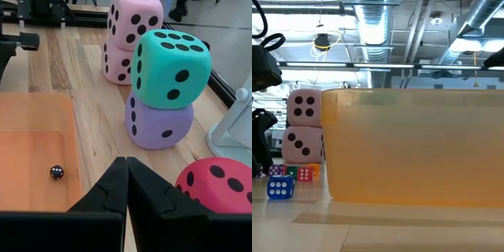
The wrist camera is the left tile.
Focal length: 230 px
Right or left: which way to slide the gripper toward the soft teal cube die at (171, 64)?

right

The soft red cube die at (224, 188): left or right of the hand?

right

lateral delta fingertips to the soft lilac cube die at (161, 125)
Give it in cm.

right by 6.9 cm

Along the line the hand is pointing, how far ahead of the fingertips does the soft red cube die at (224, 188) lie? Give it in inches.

4.1 in

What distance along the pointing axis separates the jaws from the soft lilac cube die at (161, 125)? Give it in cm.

20.9 cm

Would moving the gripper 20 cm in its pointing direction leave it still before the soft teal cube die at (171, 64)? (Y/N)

N

